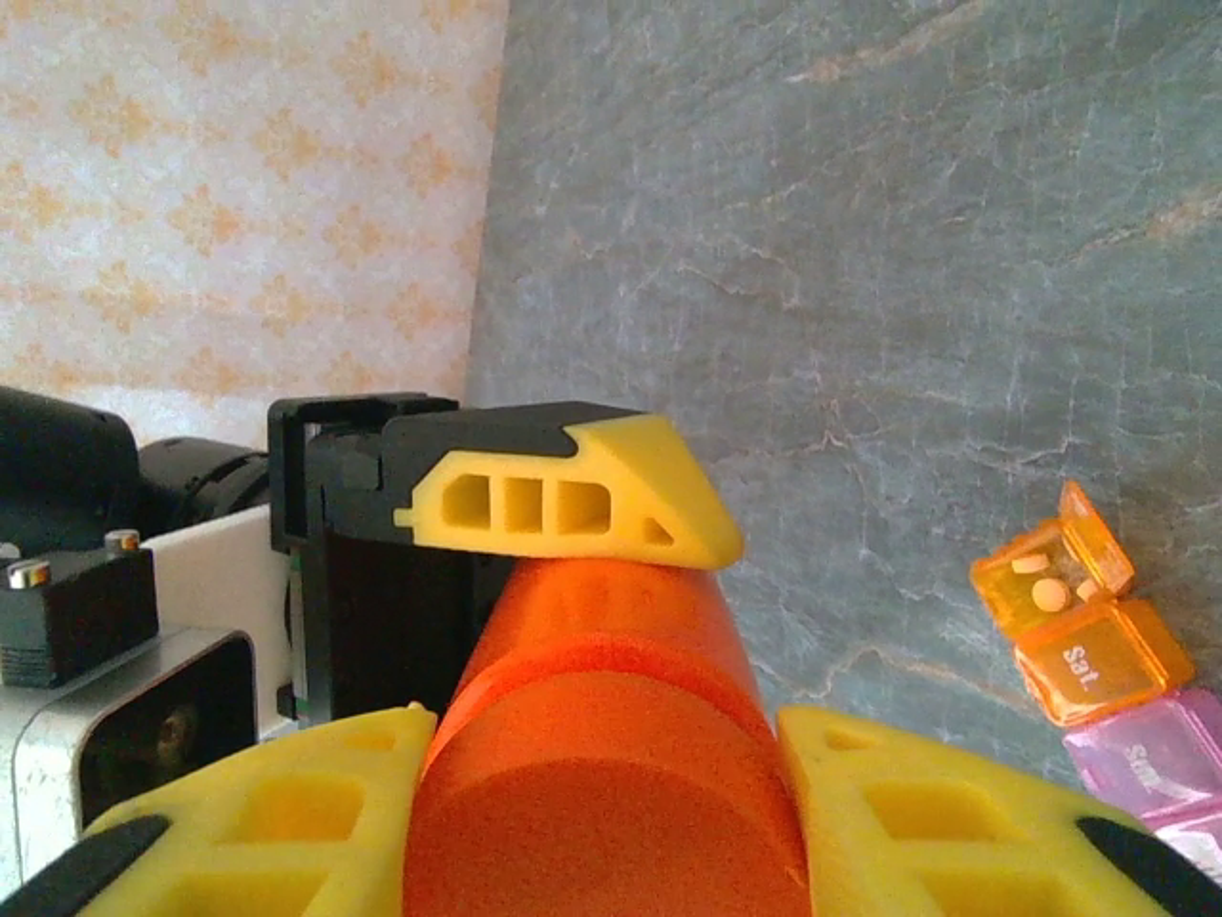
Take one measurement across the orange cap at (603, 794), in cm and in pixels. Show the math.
True size ~ 3.7 cm
Opposite edges: (417, 794), (787, 794)
Size in pixels = 787 - 417 = 370 px
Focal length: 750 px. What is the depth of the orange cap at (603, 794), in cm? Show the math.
Distance from the camera = focal length * true size / size in pixels = 750 * 3.7 / 370 = 7.5 cm
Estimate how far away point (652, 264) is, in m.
0.451
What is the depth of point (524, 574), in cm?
14.2
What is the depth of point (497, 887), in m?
0.069
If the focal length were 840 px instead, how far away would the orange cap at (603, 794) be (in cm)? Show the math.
Distance from the camera = focal length * true size / size in pixels = 840 * 3.7 / 370 = 8.4 cm
